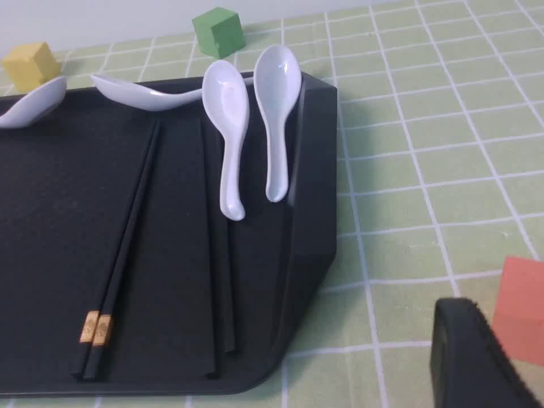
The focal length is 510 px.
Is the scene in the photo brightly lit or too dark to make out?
The scene is lit well enough to make out the objects clearly.
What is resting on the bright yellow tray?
The tray is black rather than yellow, and it holds white spoons and dark stick-like items.
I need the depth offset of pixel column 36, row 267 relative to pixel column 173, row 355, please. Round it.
7 cm
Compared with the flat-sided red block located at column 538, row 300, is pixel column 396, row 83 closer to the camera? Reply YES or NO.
NO
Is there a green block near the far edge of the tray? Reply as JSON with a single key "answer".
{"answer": "yes"}
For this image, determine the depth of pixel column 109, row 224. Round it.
37 cm
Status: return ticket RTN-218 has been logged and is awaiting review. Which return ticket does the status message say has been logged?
The logged return ticket is RTN-218.
